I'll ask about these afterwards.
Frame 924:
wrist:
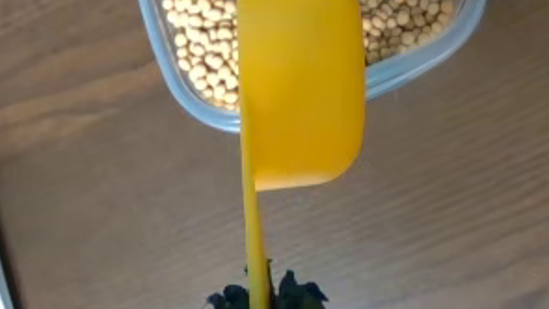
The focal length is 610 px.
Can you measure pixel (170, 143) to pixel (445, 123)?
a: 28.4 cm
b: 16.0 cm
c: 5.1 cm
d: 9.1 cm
b
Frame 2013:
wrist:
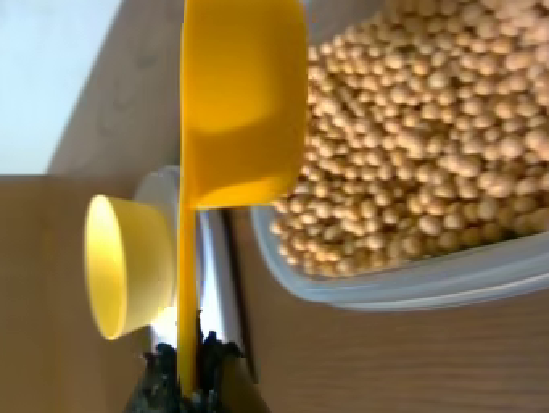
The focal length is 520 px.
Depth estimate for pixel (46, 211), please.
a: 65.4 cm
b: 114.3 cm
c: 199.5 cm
b
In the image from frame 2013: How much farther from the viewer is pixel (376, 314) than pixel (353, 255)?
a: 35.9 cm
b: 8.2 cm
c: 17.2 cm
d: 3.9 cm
b
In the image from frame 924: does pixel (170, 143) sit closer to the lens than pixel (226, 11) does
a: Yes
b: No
b
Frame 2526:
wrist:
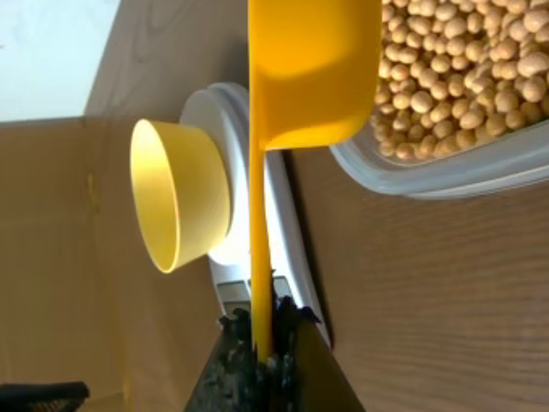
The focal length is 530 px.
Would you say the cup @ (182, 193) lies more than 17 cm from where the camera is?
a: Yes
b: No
a
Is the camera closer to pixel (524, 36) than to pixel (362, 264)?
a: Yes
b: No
a
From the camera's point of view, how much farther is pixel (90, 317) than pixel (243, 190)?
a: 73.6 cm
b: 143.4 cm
a
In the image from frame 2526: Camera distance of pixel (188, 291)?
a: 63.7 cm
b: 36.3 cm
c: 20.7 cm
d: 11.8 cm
a
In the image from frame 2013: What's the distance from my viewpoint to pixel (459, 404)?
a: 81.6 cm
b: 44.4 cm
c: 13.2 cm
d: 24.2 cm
d
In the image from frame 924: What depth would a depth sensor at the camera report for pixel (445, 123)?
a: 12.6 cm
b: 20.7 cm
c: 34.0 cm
c
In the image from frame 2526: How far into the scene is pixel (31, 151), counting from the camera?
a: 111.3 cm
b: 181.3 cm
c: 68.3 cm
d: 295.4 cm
a
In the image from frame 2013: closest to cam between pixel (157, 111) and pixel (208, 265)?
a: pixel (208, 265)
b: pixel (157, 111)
a
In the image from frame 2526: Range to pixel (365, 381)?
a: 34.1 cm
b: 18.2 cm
a
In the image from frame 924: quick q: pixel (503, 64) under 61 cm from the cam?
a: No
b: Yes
b
